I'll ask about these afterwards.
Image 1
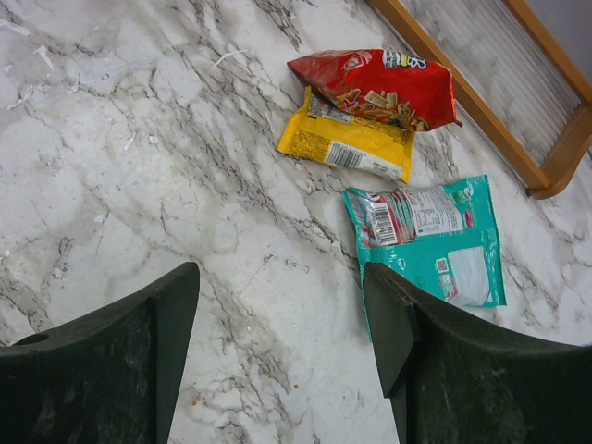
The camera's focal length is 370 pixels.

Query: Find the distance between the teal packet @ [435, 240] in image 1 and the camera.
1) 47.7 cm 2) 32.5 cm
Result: 2)
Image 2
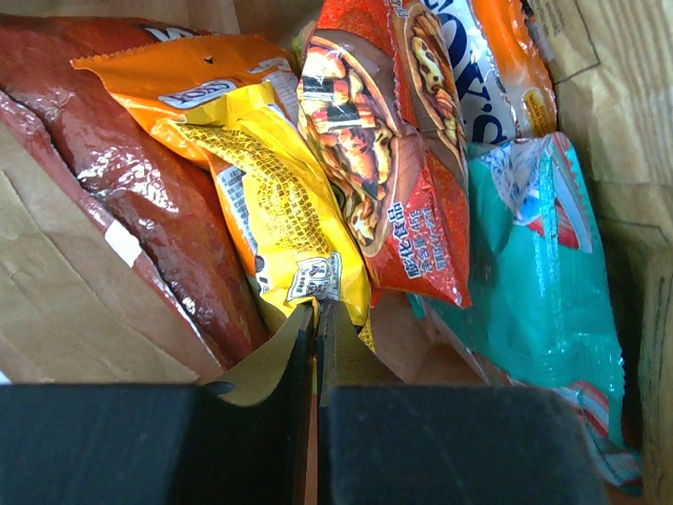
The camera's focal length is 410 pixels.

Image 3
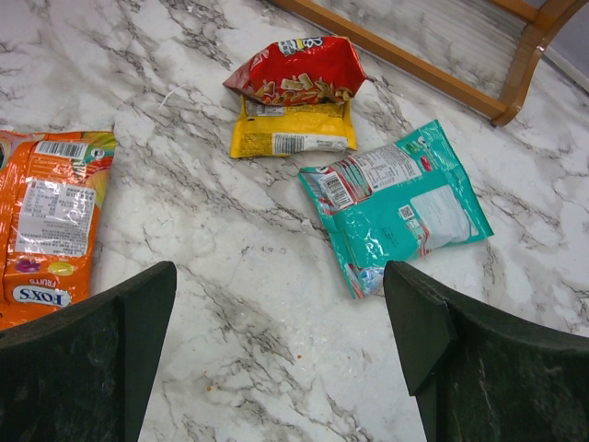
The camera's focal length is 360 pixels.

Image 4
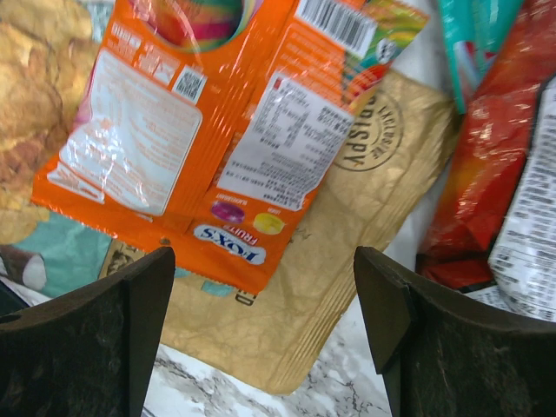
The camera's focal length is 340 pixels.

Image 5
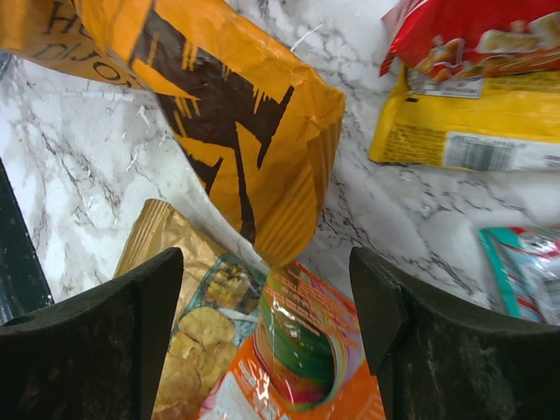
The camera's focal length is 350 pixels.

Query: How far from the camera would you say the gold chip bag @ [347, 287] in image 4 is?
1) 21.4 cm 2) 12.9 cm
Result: 1)
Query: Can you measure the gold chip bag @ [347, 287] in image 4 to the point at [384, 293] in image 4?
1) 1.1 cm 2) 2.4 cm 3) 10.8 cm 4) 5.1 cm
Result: 3)
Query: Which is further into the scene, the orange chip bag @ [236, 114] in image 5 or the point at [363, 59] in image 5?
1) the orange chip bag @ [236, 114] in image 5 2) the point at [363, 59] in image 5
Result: 2)
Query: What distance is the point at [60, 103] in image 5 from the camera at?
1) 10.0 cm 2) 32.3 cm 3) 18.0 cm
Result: 2)
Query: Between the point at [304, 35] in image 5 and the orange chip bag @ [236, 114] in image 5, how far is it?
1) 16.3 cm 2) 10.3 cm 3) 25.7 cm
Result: 1)
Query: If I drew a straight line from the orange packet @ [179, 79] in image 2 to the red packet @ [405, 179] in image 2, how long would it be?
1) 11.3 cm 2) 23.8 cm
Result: 1)
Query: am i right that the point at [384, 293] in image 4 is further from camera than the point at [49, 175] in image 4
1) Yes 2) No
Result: 2)
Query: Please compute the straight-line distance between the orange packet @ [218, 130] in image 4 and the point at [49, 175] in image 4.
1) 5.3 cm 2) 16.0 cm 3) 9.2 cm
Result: 3)
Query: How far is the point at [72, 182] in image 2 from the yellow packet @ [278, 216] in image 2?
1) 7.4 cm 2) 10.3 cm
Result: 1)
